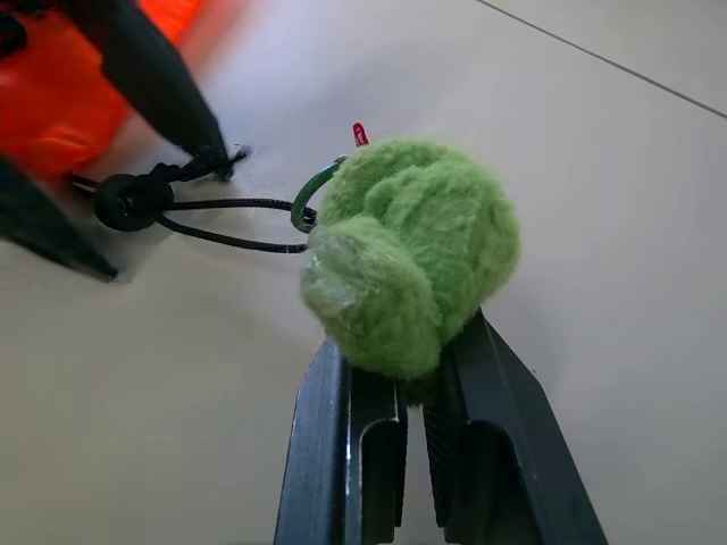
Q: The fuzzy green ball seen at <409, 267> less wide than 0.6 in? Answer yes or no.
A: No.
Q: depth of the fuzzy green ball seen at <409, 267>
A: Roughly 6 cm from the viewpoint.
